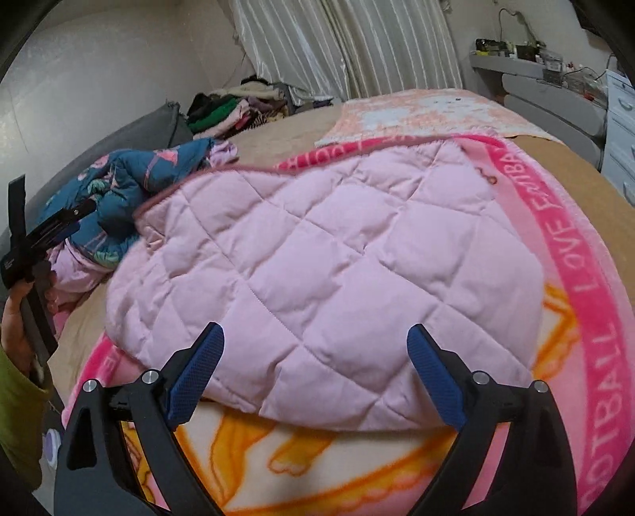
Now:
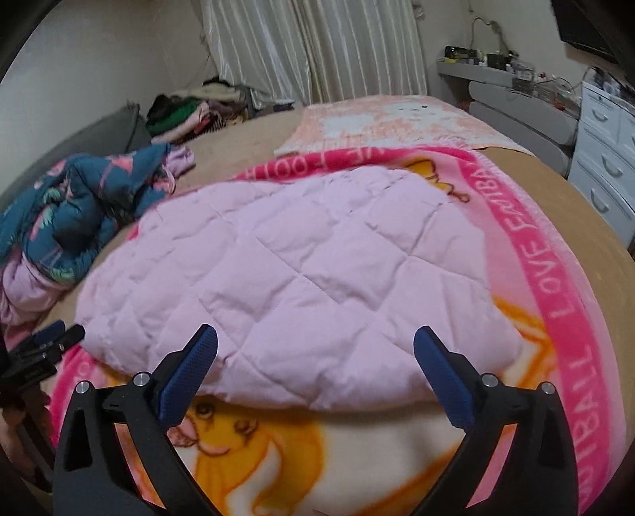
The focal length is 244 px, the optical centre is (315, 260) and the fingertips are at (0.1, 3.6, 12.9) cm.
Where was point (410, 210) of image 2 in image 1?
[442, 191]
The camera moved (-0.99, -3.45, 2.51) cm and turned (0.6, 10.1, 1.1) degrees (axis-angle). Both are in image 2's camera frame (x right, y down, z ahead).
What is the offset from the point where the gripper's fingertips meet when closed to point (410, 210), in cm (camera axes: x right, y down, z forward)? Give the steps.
In image 1: (442, 191)
Lens distortion: too large to triangulate
Depth by eye ~ 22.3 cm
Right of the camera ~ 9.3 cm
Down from the camera ~ -4.9 cm
From the fingertips = (right, down, depth) - fingertips = (9.3, -4.9, 22.3) - (0.1, 3.6, 12.9) = (9.2, -8.5, 9.4) cm
If I closed now, would that point be between the fingertips? no
